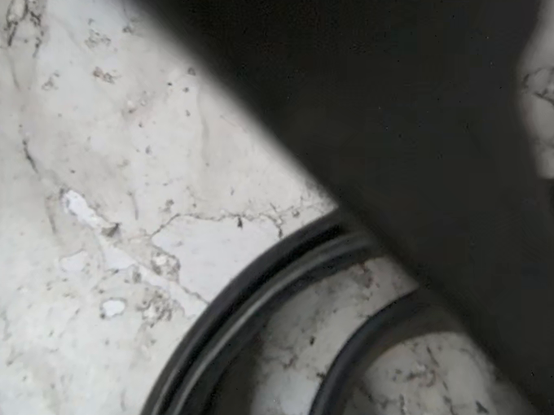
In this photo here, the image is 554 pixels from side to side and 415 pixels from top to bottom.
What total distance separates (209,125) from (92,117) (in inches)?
1.22

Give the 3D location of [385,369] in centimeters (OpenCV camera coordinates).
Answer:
(2.5, 3.4, 12.7)

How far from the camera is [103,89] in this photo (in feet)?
0.484

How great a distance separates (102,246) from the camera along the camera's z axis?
0.135m

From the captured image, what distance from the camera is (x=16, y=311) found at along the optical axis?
0.428 ft

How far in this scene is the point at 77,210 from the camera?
138mm

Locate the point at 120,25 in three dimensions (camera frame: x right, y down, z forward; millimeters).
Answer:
(-44, -48, 153)

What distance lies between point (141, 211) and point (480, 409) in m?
0.091

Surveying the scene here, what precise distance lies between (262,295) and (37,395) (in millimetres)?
55

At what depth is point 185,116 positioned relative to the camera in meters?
0.145

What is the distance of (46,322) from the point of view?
0.426 ft

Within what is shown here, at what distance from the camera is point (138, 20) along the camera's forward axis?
0.504 ft

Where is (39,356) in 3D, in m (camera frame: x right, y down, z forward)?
(-0.054, 0.031, 0.127)

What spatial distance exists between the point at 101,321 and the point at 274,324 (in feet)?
0.132

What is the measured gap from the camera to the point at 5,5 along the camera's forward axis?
15.5 cm

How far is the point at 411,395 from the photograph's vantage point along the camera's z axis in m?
0.125
